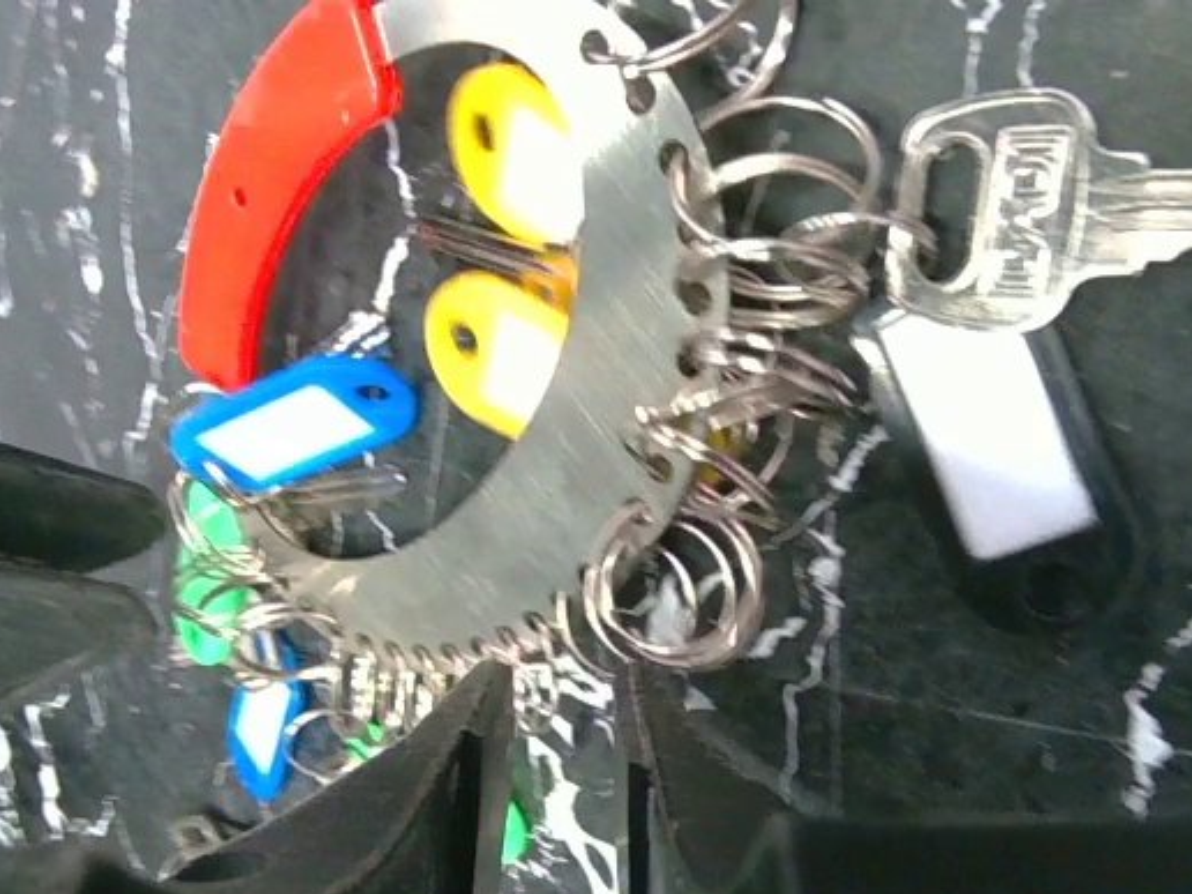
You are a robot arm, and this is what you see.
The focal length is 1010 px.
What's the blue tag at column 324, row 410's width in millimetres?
20 millimetres
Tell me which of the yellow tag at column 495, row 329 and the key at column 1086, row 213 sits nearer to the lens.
the key
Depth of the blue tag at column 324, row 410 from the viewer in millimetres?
173 millimetres
